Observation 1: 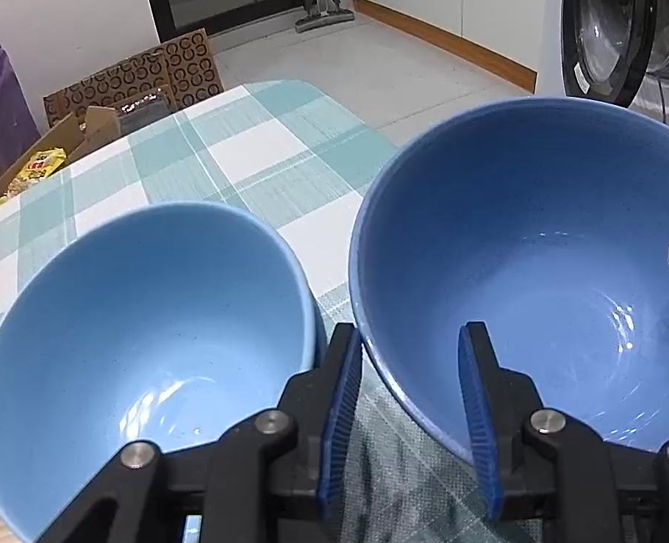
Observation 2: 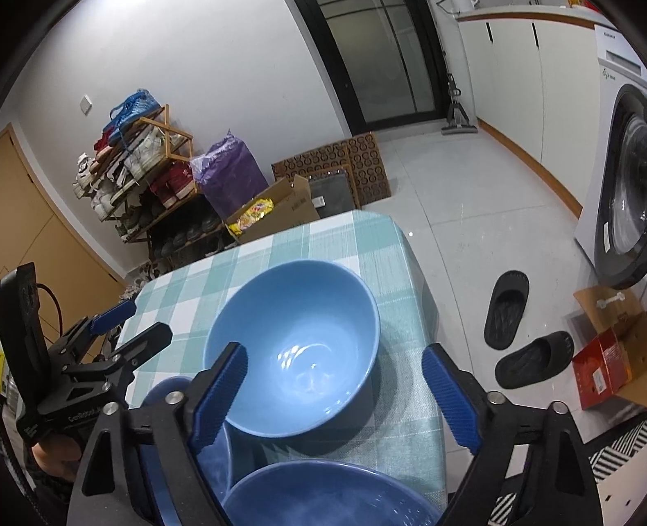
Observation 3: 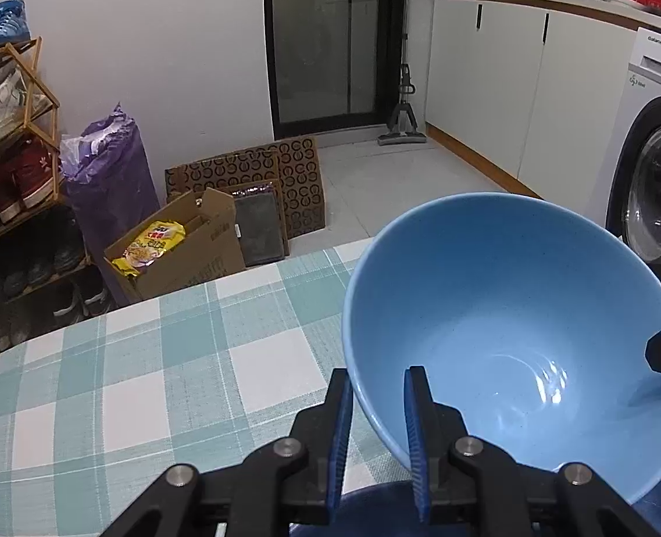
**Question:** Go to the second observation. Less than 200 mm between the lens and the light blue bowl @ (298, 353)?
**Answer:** No

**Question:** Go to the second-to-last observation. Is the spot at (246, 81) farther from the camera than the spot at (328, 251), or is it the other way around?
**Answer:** The spot at (246, 81)

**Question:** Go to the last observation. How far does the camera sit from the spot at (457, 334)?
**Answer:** 194 mm

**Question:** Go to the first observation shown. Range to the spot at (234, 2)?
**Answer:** 1670 mm

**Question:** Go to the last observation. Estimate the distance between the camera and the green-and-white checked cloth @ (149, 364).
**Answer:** 325 mm

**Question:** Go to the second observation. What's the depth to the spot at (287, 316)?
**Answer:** 278 mm

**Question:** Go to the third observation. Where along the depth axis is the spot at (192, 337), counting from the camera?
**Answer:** 349 mm

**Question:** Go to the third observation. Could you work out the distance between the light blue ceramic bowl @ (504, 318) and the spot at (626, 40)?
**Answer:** 1110 mm

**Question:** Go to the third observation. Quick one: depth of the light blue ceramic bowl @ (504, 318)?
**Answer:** 196 mm

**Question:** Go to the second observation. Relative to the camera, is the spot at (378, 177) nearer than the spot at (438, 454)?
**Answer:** No

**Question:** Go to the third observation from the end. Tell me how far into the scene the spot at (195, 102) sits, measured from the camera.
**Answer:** 1142 mm

